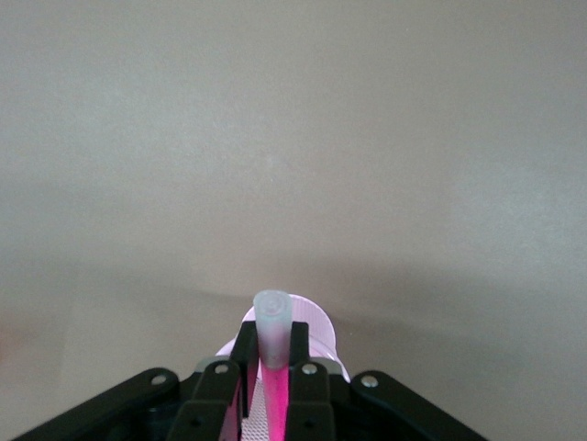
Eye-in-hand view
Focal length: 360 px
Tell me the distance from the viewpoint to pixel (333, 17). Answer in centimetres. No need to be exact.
Approximately 29 cm.
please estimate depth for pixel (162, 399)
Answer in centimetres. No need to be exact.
Approximately 11 cm.
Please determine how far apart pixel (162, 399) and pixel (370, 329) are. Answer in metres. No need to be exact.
Approximately 0.22 m.
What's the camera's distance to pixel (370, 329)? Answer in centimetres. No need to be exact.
Approximately 30 cm.
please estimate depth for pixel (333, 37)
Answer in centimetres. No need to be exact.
Approximately 29 cm.
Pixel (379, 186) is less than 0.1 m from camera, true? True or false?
False.
